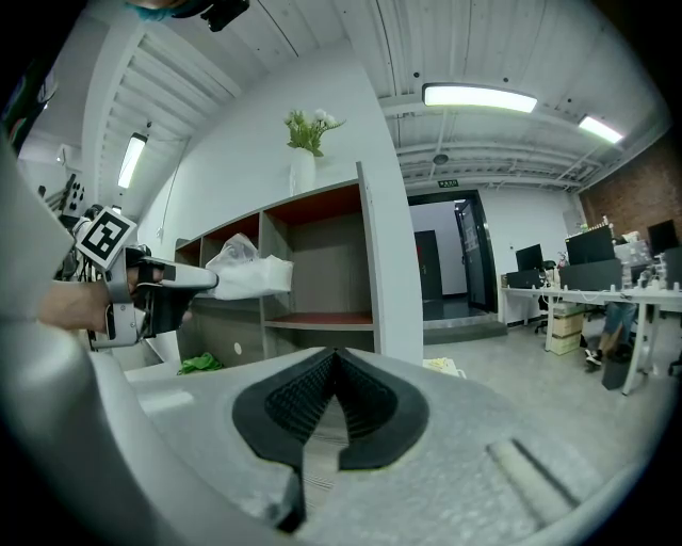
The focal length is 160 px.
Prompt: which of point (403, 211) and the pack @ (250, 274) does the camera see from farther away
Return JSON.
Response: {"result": "point (403, 211)"}

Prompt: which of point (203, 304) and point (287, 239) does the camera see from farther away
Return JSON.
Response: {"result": "point (203, 304)"}

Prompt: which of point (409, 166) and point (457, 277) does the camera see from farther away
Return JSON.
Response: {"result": "point (457, 277)"}

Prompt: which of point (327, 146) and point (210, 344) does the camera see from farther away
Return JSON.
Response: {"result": "point (210, 344)"}

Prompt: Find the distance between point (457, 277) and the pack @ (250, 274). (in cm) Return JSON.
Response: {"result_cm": 428.6}

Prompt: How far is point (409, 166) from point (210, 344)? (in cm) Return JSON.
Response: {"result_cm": 313.8}

